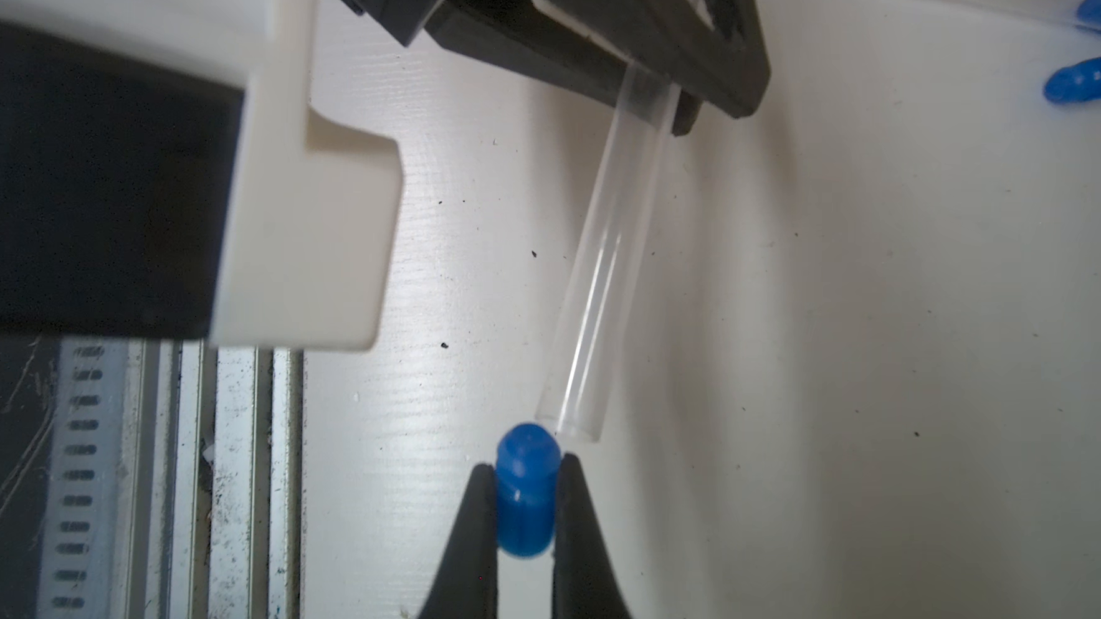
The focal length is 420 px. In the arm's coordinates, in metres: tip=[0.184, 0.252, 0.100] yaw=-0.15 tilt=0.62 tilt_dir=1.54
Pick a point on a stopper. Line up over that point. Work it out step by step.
Stopper: pixel (525, 491)
Going straight down, the gripper lands at: (515, 488)
Offset right in the image ~ 0.003 m
Offset up in the image ~ 0.003 m
Image right, in the arm's axes = (cos(yaw), sin(yaw)) = (cos(-0.15), sin(-0.15)) = (0.989, -0.149)
Image up, in the arm's axes = (-sin(yaw), cos(yaw)) = (0.149, 0.989)
Move = offset right * image right + offset up * image up = 0.003 * (0.989, -0.149) + 0.003 * (0.149, 0.989) = (0.003, 0.003) m
Target = tip + move = (0.184, 0.252) + (0.003, 0.003) = (0.187, 0.255) m
Length of the move = sqrt(0.003**2 + 0.003**2) = 0.004 m
Lined up to begin with (within 0.02 m)? 0.004 < 0.02, so yes
